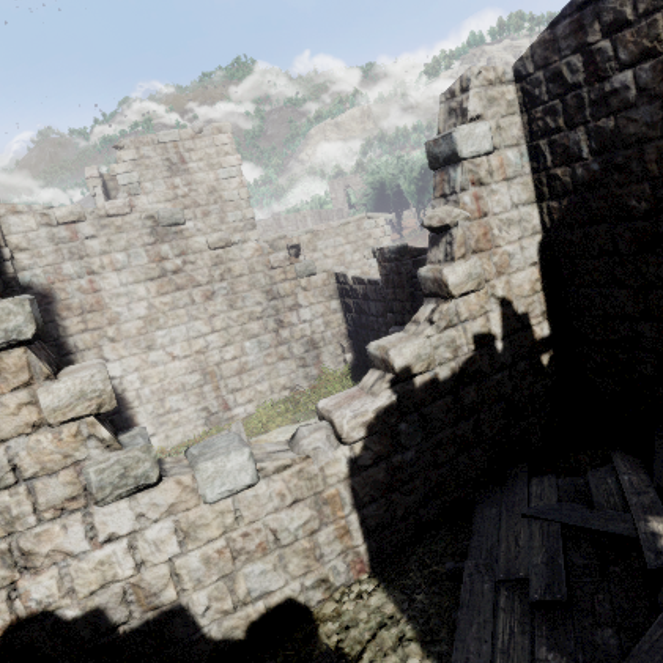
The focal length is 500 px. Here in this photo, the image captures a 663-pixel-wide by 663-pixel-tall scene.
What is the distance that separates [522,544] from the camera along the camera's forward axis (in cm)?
620

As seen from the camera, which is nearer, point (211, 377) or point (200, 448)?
point (200, 448)

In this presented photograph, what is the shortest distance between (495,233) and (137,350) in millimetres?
10656

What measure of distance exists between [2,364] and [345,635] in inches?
191

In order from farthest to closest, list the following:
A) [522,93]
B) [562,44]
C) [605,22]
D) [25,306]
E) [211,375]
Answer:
[211,375] > [522,93] > [562,44] > [605,22] > [25,306]

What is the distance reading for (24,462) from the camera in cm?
545

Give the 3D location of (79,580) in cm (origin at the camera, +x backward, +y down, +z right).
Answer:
(-572, 263, -266)

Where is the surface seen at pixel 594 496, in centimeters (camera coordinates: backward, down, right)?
(-660, 218, 351)

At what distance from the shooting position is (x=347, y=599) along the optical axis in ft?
22.1

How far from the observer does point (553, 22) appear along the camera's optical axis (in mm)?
6653

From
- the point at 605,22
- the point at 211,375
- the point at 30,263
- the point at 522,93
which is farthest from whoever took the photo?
the point at 211,375

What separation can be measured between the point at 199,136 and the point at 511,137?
14564 mm

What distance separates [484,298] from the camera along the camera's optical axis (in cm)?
759

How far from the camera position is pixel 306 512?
6647 millimetres

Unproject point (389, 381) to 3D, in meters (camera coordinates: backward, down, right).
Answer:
(-7.01, 0.68, 0.83)

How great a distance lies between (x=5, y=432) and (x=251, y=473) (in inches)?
102

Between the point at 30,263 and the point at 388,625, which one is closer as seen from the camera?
the point at 388,625

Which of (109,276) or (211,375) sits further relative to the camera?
(211,375)

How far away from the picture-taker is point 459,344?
24.4 feet

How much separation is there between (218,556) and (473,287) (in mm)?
4964

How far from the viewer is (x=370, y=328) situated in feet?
49.7

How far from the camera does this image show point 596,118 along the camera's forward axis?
21.4 feet

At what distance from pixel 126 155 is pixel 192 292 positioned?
23.9ft
